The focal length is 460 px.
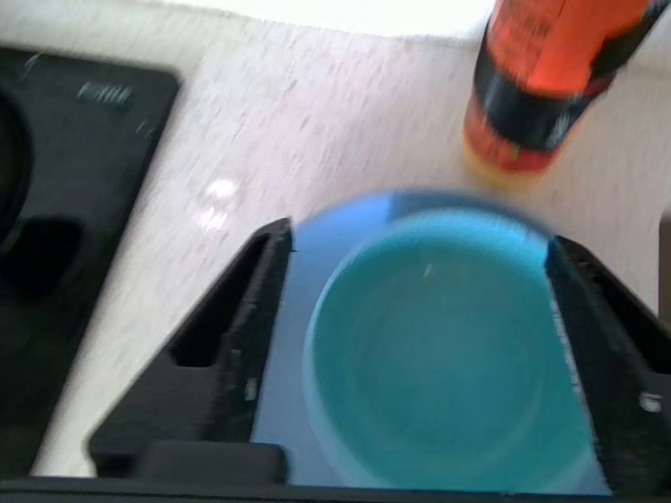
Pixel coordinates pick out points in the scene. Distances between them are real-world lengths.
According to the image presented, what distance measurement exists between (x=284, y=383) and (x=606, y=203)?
0.198 metres

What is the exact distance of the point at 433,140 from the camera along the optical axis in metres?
0.264

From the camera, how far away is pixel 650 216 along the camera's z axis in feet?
0.777

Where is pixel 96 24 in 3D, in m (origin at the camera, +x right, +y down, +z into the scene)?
(-0.159, -0.152, 0.317)

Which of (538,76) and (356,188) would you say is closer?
(538,76)

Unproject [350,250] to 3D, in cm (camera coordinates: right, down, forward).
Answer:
(0.8, 0.0, 21.5)

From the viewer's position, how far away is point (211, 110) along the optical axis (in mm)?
282

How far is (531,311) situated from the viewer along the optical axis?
0.640 feet

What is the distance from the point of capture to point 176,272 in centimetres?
23.2

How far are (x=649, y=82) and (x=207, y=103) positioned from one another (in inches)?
10.92

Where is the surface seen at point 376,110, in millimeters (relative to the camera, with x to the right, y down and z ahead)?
(25, -86, 275)

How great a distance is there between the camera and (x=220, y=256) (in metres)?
0.235

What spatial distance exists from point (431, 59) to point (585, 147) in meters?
0.110

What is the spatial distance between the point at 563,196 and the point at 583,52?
10.8 centimetres

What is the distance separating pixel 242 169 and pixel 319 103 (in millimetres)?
63

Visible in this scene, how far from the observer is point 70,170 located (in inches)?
10.58

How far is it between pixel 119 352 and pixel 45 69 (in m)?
0.201

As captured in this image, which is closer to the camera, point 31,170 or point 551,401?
point 551,401

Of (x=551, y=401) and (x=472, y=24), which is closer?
(x=551, y=401)

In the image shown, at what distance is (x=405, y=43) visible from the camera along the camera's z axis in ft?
0.955

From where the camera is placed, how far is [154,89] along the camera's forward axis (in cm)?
29.0
